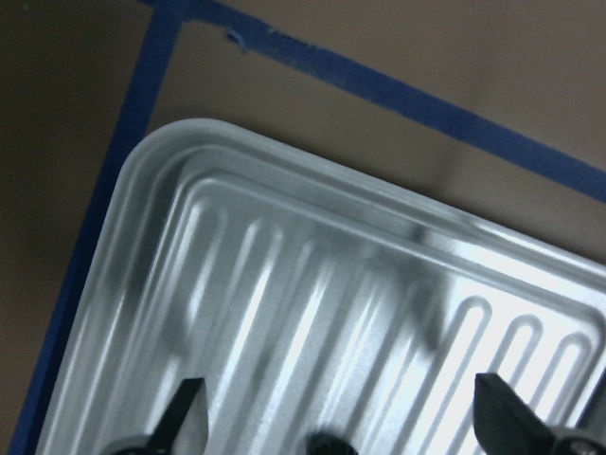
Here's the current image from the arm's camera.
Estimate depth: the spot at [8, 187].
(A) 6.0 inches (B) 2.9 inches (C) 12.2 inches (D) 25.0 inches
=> A
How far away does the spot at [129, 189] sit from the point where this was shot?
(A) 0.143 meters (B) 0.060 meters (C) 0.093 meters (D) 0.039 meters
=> A
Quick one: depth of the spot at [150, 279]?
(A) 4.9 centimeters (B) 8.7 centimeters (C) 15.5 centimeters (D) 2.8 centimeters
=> C
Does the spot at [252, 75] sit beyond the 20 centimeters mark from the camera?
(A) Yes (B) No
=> B
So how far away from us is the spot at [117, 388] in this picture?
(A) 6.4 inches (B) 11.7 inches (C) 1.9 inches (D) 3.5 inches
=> A
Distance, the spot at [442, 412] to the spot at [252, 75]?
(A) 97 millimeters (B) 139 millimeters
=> B
